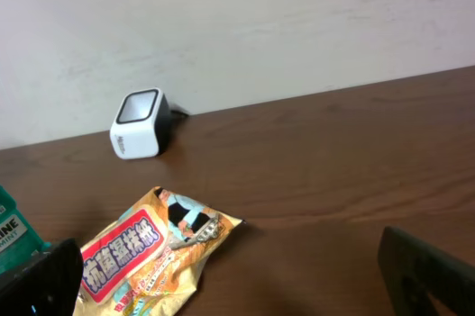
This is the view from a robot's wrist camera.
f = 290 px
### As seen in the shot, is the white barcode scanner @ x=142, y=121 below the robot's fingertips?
No.

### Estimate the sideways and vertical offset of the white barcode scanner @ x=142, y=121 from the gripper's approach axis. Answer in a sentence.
Move the gripper 14.2 cm left and 8.8 cm down.

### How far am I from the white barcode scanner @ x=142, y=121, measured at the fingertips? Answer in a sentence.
Distance is 44.1 cm.

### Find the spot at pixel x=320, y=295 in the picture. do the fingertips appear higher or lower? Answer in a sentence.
The fingertips are higher in the picture.

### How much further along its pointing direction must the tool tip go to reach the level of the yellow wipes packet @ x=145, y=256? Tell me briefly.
Around 12.9 cm to go.

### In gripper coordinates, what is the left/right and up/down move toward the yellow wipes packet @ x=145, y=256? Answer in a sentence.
To center the yellow wipes packet @ x=145, y=256 on the tool axis, the gripper moves 7.1 cm left and 12.3 cm down.

